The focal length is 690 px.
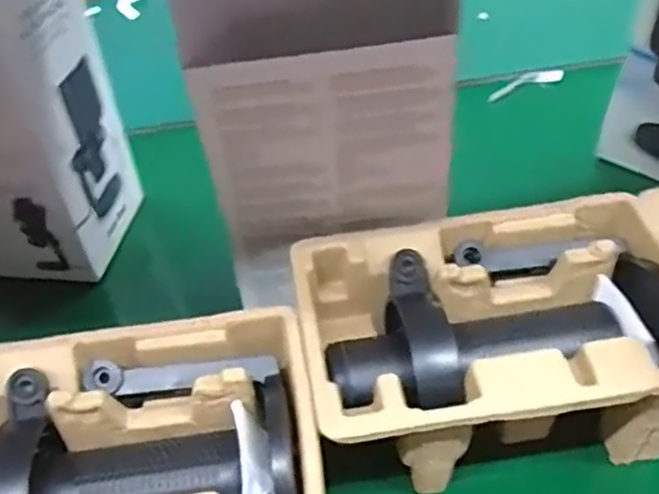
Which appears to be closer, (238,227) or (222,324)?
(222,324)

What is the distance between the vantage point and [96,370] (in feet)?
1.272

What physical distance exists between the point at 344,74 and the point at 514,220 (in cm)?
15.2

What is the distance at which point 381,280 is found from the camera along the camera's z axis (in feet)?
1.448

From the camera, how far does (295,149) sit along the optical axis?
0.412 m

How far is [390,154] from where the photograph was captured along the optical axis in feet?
1.396

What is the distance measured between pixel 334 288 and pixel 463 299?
0.083 metres

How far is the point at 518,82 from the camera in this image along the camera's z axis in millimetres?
736

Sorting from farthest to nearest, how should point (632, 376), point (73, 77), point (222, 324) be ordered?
point (73, 77) > point (222, 324) > point (632, 376)

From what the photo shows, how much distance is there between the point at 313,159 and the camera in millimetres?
415

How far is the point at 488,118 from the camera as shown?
74.7 centimetres

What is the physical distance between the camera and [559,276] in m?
0.436

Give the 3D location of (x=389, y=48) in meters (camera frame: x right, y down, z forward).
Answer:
(0.033, -0.110, 0.387)

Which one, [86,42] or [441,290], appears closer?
[441,290]

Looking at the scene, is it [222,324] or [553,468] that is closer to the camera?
[222,324]

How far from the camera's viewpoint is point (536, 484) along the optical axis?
43.8 cm

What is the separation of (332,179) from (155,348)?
0.148 metres

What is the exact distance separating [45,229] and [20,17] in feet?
0.538

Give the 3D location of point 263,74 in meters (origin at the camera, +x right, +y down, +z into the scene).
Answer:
(-0.036, -0.093, 0.374)

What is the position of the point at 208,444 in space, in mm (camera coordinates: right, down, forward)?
(-68, 111, 380)

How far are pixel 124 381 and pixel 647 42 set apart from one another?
0.476 m

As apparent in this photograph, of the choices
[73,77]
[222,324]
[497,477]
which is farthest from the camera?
[73,77]

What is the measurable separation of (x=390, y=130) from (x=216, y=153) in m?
0.104
